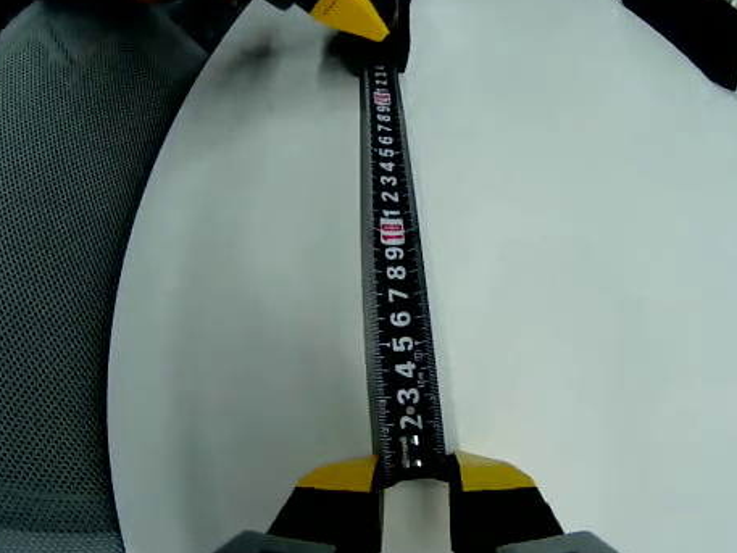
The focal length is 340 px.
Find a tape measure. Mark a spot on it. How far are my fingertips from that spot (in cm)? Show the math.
Where the fingertips would meet: pixel (416, 451), depth: about 12.5 cm
Tape measure: pixel (400, 344), depth: about 13.0 cm
Ahead = object depth - fingertip depth = 13.0 - 12.5 = 0.5 cm
Right of the fingertips: about -0.6 cm
Down from the fingertips: about -4.3 cm
Straight-line distance = sqrt(ahead^2 + right^2 + down^2) = sqrt(0.5^2 + (-0.6)^2 + (-4.3)^2) = 4.4 cm
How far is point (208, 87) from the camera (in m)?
0.22
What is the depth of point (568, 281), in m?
0.15
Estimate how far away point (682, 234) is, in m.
0.16
